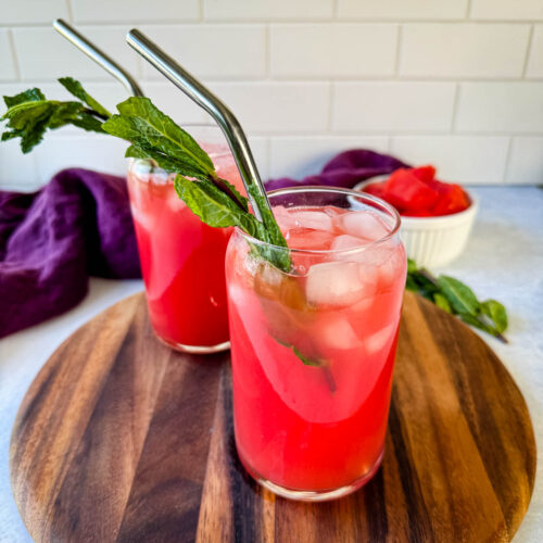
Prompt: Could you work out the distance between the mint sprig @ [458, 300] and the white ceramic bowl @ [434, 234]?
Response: Around 0.072 metres.

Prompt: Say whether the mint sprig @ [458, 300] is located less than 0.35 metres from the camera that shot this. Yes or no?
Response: no

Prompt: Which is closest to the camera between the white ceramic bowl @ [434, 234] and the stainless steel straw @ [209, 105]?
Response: The stainless steel straw is nearer the lens.

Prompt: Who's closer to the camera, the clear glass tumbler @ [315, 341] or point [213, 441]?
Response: The clear glass tumbler @ [315, 341] is the nearer one.

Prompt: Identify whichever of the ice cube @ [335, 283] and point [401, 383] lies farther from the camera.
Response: Point [401, 383], it's more distant.

